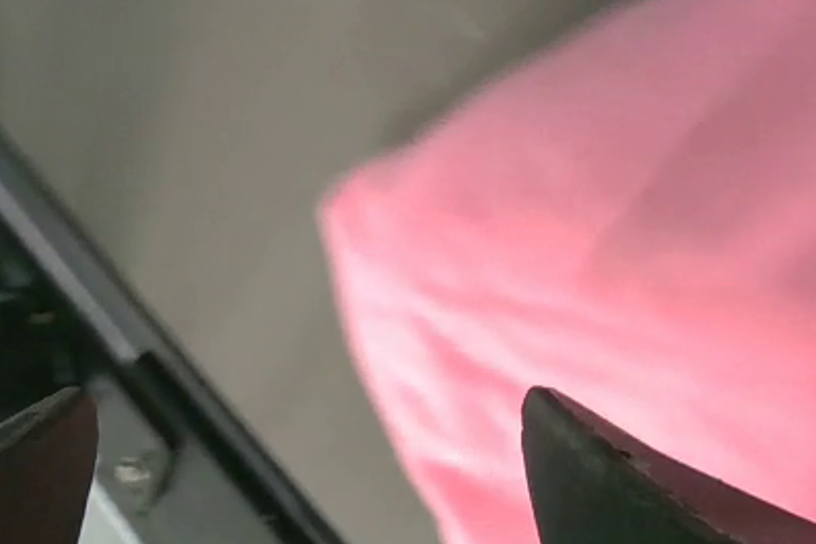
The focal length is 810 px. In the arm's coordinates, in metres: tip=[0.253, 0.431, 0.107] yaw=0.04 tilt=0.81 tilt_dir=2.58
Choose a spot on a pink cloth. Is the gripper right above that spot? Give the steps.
Pink cloth: pixel (705, 223)
Spot straight below the gripper: (460, 306)
Error right in the image: about 0.047 m
Error up in the image: about 0.031 m
Image right, in the arm's axes = (cos(yaw), sin(yaw)) = (cos(0.04), sin(0.04)) = (0.999, 0.040)
Image up, in the arm's axes = (-sin(yaw), cos(yaw)) = (-0.040, 0.999)
Move = error right * image right + error up * image up = 0.047 * (0.999, 0.040) + 0.031 * (-0.040, 0.999) = (0.046, 0.033) m
New position = tip + move = (0.253, 0.431) + (0.046, 0.033) = (0.299, 0.464) m
Length of the move = sqrt(0.046^2 + 0.033^2) = 0.057 m
Lined up (within 0.02 m)? 0.057 >= 0.02, so no
